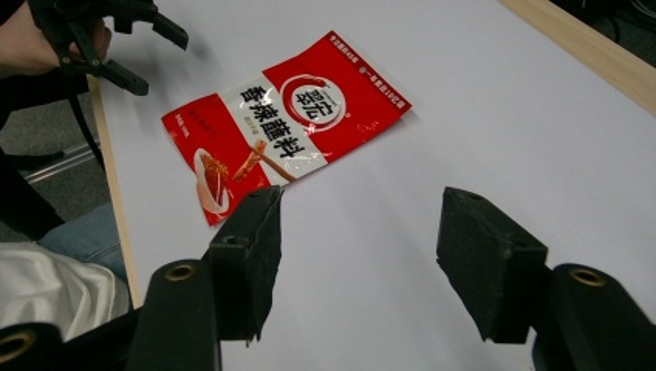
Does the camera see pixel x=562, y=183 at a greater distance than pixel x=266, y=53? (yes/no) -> no
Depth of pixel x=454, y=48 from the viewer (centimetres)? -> 39.7
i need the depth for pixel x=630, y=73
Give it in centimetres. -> 38.2
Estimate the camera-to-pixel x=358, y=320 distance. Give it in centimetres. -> 26.1
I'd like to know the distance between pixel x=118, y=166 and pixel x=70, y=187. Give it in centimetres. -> 102.7
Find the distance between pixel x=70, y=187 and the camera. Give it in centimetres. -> 114.4
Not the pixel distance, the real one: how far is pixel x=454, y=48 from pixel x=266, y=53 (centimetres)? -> 22.8
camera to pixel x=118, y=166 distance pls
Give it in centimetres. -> 35.7
